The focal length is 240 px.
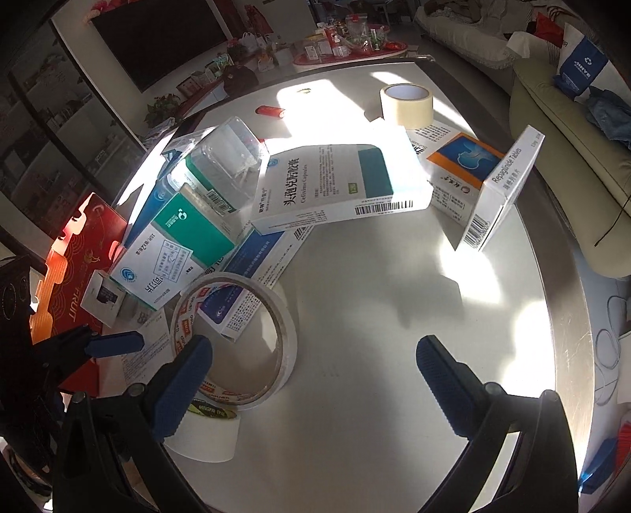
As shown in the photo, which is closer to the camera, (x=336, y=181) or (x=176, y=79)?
(x=336, y=181)

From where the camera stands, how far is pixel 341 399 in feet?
0.42

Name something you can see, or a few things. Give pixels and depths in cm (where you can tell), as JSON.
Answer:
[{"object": "dark television", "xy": [157, 35]}, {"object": "cushioned sofa", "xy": [568, 130]}, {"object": "table", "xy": [355, 276], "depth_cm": 16.2}, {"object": "snack-laden red tray", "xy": [350, 51]}, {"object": "beige roll", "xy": [407, 103], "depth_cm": 15.8}]

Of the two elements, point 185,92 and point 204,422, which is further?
point 185,92

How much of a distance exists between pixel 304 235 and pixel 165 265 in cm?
11.2

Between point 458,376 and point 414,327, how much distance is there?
2.61 inches

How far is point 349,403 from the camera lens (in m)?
0.12

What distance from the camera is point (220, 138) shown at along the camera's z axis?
15.9 centimetres

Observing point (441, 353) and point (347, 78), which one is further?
point (347, 78)

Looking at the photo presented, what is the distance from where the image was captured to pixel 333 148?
0.17 meters

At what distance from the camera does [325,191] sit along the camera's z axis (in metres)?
0.15

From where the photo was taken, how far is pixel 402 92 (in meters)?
0.17

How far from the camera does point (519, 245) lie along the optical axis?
0.431 feet

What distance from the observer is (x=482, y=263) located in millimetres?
137

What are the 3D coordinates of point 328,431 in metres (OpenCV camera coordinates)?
(0.008, 0.099, 0.120)

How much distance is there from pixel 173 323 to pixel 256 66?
12.062ft

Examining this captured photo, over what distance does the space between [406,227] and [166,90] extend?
8.562ft

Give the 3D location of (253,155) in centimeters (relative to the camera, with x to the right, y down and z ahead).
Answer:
(-5.1, -9.1, 18.2)
